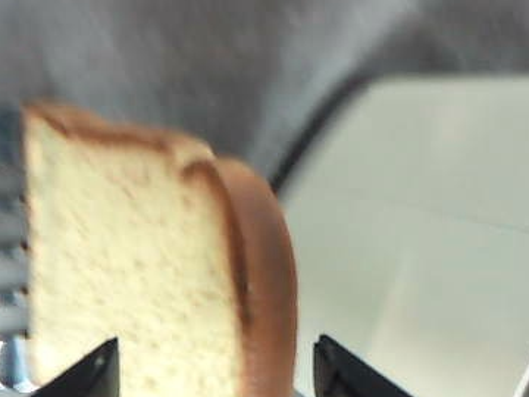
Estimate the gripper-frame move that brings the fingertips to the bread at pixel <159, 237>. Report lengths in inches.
left 1, up 0 and forward 2
